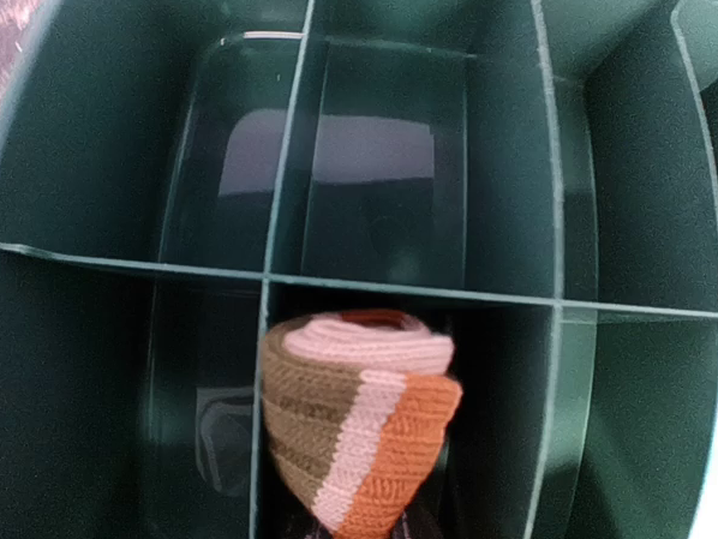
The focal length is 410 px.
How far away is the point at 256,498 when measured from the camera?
0.071 metres

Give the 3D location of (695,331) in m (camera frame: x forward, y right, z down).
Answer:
(0.092, 0.099, 0.018)

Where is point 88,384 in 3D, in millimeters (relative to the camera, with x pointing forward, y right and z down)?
(98, -78, 33)

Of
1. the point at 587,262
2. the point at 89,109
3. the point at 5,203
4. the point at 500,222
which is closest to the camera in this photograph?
the point at 5,203

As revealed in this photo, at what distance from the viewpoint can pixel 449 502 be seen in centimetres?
12.7

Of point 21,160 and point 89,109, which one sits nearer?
point 21,160

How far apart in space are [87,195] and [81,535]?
10.0 cm

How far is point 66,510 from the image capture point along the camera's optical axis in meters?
0.080

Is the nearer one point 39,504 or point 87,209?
point 39,504

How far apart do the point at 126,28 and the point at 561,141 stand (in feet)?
0.553

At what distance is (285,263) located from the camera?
0.097 meters

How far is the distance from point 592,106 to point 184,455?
0.726 ft

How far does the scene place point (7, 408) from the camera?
6.4 cm

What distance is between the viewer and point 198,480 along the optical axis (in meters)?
0.132

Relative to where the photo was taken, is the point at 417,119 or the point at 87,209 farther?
the point at 417,119

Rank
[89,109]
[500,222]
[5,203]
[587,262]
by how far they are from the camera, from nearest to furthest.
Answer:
[5,203], [89,109], [500,222], [587,262]

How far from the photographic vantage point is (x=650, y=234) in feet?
0.387

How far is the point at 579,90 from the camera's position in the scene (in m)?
0.161

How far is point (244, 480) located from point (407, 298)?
100 millimetres

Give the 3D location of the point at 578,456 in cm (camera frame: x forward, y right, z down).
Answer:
(14.1, 9.0, 7.6)

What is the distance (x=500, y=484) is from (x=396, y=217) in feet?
0.315

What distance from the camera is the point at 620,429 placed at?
12.1 cm

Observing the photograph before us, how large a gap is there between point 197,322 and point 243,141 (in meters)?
0.070
